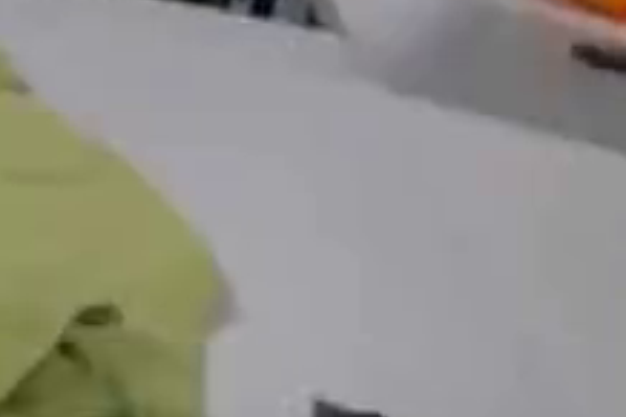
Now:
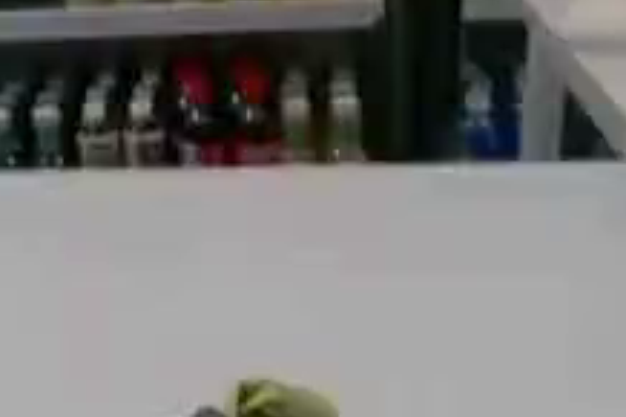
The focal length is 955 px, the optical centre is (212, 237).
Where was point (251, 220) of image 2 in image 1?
[31, 8]
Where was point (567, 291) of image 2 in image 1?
[255, 93]
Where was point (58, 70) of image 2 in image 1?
out of view
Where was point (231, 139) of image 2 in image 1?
out of view
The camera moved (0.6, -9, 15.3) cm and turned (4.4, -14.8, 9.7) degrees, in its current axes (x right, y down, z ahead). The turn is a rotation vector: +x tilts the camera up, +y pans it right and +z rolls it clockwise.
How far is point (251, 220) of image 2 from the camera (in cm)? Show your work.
In image 1: (31, 8)
Lens distortion: small
Corrected for the turn = (31, 8) rotated by (-4.4, 14.8, -9.7) degrees = (251, 100)
Parallax in y = 100 − 220 = -120 px
Pixels from centre = 100 − 237 = -137 px
Depth = (focal length × move down − pixels from centre × move ahead) ÷ parallax = (955 × (-9) − (-137) × 15.3) ÷ (-120) = (-8595 − (-2096.1)) ÷ (-120) = -6498.9 ÷ (-120) = 54.2 cm
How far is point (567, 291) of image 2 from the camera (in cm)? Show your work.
In image 1: (255, 93)
Lens distortion: small
Corrected for the turn = (255, 93) rotated by (-4.4, 14.8, -9.7) degrees = (488, 136)
Parallax in y = 136 − 291 = -155 px
Pixels from centre = 136 − 237 = -101 px
Depth = (focal length × move down − pixels from centre × move ahead) ÷ parallax = (955 × (-9) − (-101) × 15.3) ÷ (-155) = (-8595 − (-1545.3)) ÷ (-155) = -7049.7 ÷ (-155) = 45.5 cm
